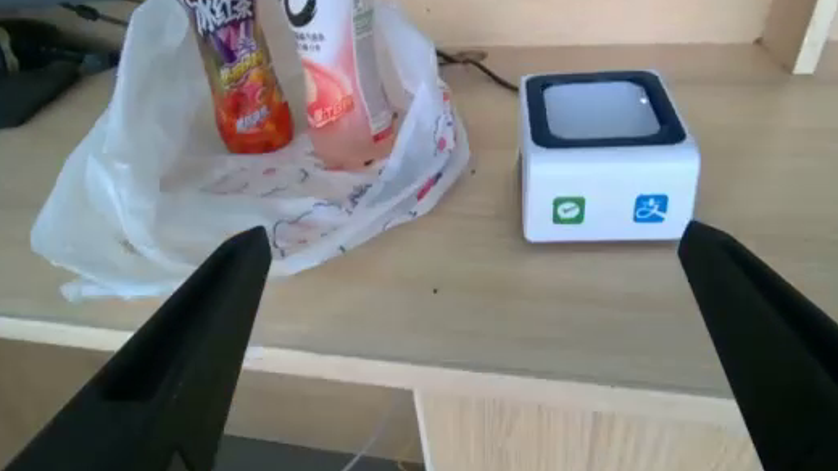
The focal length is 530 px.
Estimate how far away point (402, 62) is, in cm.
44.0
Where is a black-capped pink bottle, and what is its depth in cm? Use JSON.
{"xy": [339, 62], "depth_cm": 37.3}
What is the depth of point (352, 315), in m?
0.30
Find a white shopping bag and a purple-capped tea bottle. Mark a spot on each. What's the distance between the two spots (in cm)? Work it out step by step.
White shopping bag: pixel (202, 199), depth ≈ 39.3 cm
Purple-capped tea bottle: pixel (234, 62), depth ≈ 41.6 cm
Difference in the image plane ≈ 11.1 cm
Depth difference = 41.6 - 39.3 = 2.3 cm
Straight-line distance = √(difference in the image plane² + depth difference²) = √(11.1² + 2.3²) = 11.3 cm
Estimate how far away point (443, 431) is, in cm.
30.7
